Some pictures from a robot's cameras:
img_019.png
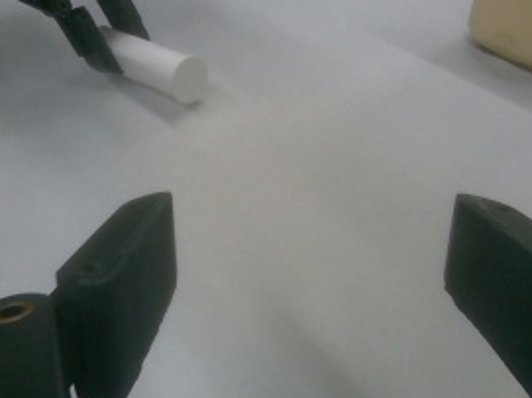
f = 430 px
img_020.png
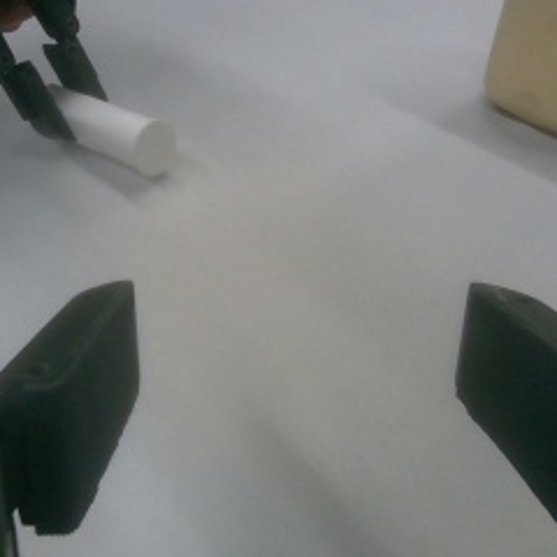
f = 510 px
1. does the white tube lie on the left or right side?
left
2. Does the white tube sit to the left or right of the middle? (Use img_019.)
left
